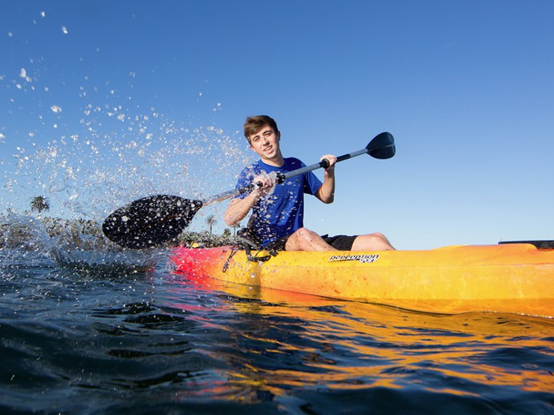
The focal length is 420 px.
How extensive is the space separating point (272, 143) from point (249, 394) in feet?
13.4

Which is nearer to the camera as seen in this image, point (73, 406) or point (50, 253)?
point (73, 406)

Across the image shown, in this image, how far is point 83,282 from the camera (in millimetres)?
4390

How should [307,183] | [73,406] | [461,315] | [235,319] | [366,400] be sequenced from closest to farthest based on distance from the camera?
[73,406]
[366,400]
[235,319]
[461,315]
[307,183]

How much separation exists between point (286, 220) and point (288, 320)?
2.34 metres

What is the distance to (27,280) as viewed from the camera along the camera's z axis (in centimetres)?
428

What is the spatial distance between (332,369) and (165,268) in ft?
18.2

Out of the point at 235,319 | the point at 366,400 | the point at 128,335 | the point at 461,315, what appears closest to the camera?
the point at 366,400

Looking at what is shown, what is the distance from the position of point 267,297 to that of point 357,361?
2217 mm

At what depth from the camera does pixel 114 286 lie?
4220 millimetres

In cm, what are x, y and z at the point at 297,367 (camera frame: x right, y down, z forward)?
(8, 69, 186)

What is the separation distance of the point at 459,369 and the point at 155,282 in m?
3.78

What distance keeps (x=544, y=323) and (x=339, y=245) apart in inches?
85.0

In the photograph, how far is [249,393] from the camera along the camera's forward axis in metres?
1.47

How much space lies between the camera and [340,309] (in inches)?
143

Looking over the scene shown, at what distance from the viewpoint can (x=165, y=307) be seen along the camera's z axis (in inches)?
124

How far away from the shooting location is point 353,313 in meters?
3.47

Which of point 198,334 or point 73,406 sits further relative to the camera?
point 198,334

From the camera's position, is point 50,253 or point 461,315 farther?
point 50,253

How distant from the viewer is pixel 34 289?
3602 millimetres

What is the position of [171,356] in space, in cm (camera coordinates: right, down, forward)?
(-48, 67, 185)

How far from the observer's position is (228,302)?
12.2ft

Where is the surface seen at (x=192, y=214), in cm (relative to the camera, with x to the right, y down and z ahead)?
(-114, 9, 551)
